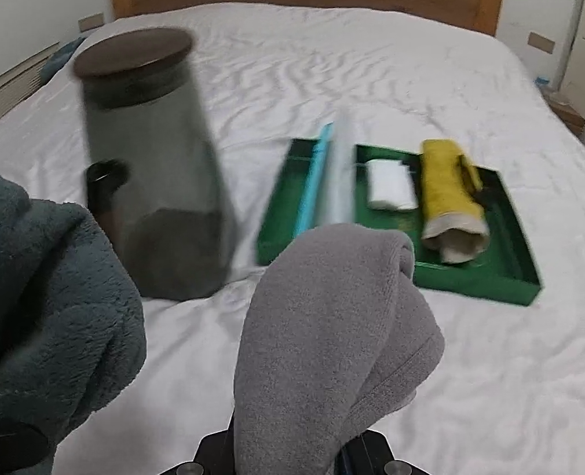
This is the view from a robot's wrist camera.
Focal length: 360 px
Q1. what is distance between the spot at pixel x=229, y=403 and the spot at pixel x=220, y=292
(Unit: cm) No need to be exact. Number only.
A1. 11

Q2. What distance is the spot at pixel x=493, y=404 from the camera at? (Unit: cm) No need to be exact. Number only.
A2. 24

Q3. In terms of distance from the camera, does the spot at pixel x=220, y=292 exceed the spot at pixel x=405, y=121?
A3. No

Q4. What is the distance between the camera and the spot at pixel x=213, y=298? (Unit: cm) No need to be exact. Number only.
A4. 32

